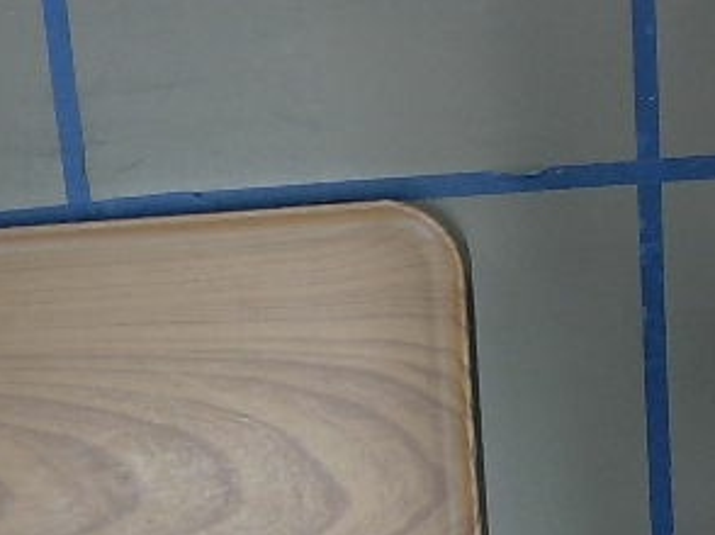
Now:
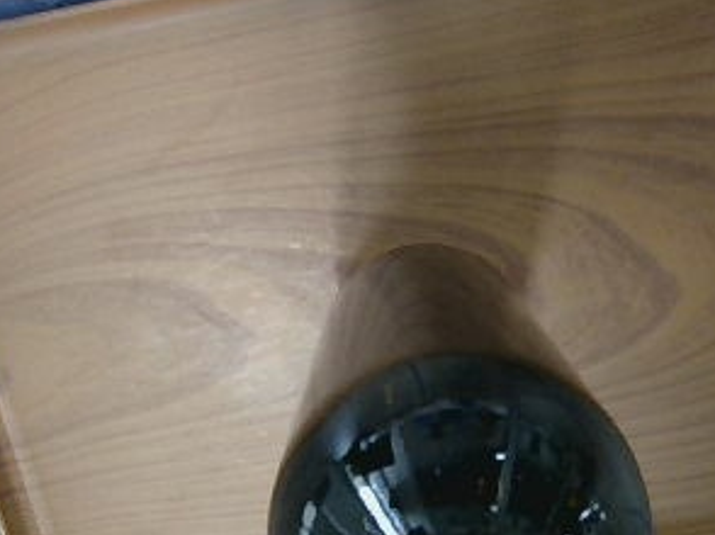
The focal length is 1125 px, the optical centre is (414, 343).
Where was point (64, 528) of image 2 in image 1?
out of view
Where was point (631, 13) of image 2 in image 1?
[321, 290]
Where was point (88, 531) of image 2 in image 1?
out of view
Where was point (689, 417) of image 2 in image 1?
out of view
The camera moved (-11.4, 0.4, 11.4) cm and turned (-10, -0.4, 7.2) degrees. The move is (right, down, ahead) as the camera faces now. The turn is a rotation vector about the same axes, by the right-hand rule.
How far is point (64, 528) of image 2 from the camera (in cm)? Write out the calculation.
In image 1: out of view, so can't triangulate
Depth by eye ≈ 41.5 cm
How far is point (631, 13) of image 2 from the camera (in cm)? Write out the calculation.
In image 1: (321, 290)
Lens distortion: small
With the camera's turn undone = (321, 290) rotated by (10, 0.4, -7.2) degrees = (308, 102)
Parallax in x = 308 - 631 = -323 px
Pixels from centre = 308 - 414 = -106 px
Depth = (focal length × move right - pixels from centre × move ahead) / parallax = (1125 × (-11.4) - (-106) × 11.4) / (-323) = (-12825 - (-1208.4)) / (-323) = -11616.6 / (-323) = 36.0 cm
